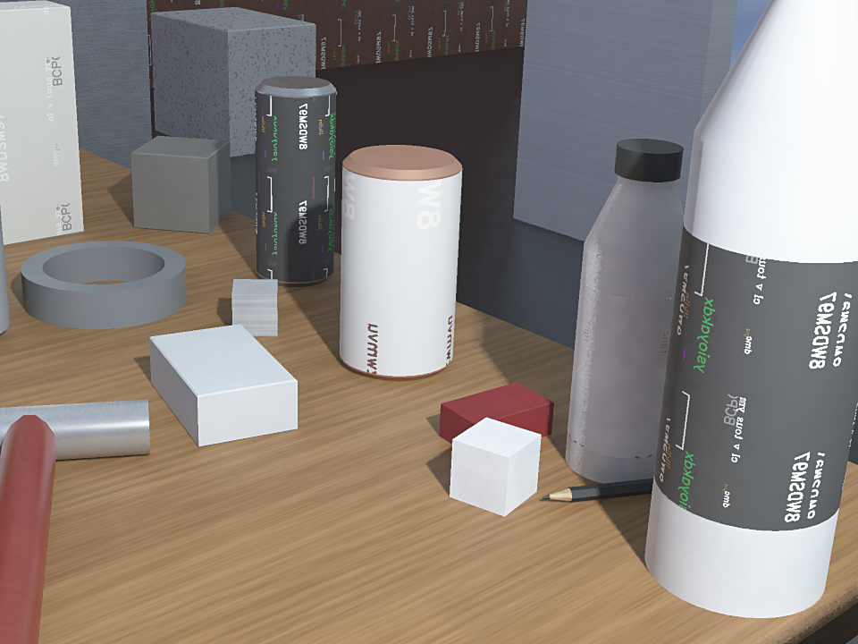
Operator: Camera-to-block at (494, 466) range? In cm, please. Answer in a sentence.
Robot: It's about 57 centimeters away.
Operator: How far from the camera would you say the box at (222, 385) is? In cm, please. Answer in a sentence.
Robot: The camera is 63 centimeters from the box at (222, 385).
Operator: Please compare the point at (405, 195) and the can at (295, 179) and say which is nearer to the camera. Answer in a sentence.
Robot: That's the point at (405, 195).
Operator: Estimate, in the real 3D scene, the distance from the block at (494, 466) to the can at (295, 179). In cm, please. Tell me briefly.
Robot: roughly 32 centimeters
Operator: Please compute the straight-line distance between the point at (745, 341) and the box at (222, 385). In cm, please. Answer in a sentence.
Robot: It comes to 27 centimeters.
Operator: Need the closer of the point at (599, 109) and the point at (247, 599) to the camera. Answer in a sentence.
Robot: That's the point at (247, 599).
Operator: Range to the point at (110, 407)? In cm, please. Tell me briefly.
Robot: Somewhere near 61 centimeters.
